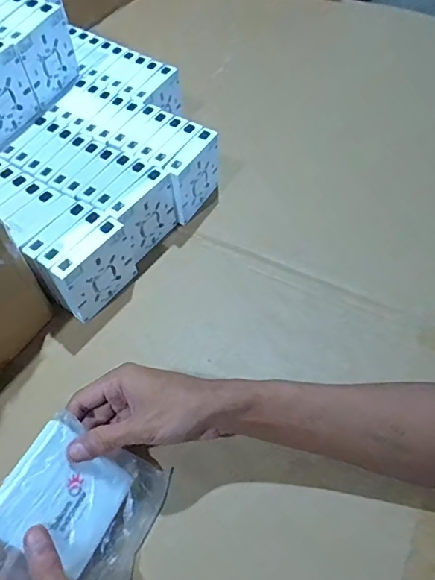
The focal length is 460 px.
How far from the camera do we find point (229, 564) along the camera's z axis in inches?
15.26

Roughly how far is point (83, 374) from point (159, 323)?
3.80 inches

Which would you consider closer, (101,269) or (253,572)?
(253,572)

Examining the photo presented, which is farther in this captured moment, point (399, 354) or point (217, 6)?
point (217, 6)

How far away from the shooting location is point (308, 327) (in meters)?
0.51

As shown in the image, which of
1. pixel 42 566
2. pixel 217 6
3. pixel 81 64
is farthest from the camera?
pixel 217 6

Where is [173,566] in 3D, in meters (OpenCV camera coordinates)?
(-0.037, 0.228, 0.383)

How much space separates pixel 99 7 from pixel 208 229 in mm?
561

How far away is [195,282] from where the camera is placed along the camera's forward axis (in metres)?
0.54

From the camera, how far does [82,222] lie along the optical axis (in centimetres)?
48.0

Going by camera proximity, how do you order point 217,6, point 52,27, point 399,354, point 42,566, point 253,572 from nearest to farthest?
point 42,566 → point 253,572 → point 399,354 → point 52,27 → point 217,6

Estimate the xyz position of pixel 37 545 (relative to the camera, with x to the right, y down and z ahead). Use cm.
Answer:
(-12.7, 18.0, 32.6)

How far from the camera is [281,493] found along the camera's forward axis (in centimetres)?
41.1

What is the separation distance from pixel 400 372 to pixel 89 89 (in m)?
0.51

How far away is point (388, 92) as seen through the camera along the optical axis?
89.1cm

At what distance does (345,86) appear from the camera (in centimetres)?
93.0

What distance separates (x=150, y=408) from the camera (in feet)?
1.20

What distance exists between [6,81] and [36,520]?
0.46 metres

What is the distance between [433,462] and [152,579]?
0.25 meters

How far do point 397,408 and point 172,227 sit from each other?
33.7 centimetres

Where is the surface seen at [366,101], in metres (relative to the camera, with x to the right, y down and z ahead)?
(0.299, -0.379, 0.927)

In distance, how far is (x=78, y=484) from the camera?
362 millimetres

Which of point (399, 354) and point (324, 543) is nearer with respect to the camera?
point (324, 543)
